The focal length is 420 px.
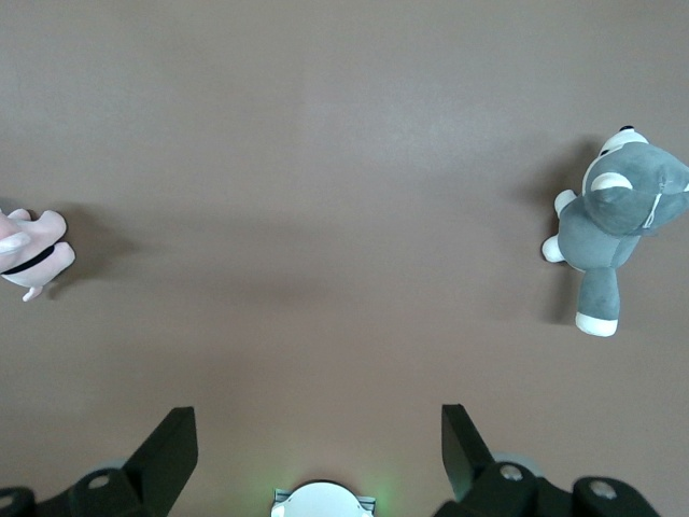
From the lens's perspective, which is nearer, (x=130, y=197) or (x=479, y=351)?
(x=130, y=197)

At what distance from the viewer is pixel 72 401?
2.341 ft

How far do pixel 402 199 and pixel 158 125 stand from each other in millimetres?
380

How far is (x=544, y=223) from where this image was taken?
64.1cm

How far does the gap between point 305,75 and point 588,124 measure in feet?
1.38

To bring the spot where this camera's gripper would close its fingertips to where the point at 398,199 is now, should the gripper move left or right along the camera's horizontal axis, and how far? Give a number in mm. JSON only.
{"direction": "right", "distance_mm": 90}

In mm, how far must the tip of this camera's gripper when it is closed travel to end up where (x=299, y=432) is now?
613

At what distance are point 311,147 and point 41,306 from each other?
20.25 inches

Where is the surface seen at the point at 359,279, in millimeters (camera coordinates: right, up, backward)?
(19, -31, -663)

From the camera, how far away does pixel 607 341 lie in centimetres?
68.1

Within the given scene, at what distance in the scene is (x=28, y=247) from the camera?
568 millimetres

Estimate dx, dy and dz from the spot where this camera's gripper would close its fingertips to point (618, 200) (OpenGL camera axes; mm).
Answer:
(334, 130, -328)

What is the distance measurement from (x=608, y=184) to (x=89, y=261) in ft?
2.45

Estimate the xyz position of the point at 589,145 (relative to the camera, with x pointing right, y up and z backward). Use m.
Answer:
(0.361, 0.170, -0.615)

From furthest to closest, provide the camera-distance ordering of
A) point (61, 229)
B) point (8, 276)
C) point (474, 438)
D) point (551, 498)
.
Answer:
point (61, 229)
point (8, 276)
point (474, 438)
point (551, 498)

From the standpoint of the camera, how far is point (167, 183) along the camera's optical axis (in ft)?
2.08

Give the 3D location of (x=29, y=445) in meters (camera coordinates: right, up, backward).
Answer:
(-0.563, -0.328, -0.733)

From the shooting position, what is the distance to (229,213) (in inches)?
25.30

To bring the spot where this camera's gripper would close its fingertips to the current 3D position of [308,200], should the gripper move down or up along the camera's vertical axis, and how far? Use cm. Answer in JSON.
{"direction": "up", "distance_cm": 15.0}

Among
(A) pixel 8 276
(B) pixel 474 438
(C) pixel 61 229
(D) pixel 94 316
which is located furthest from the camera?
(D) pixel 94 316

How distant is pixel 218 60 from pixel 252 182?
17.8cm

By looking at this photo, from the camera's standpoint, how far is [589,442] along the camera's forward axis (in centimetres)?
72.1

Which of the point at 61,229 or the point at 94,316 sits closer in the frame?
the point at 61,229

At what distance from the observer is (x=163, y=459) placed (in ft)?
0.40

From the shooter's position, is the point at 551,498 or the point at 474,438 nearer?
the point at 551,498

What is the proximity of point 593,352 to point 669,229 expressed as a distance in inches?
8.84

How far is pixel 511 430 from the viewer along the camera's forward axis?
2.355 ft
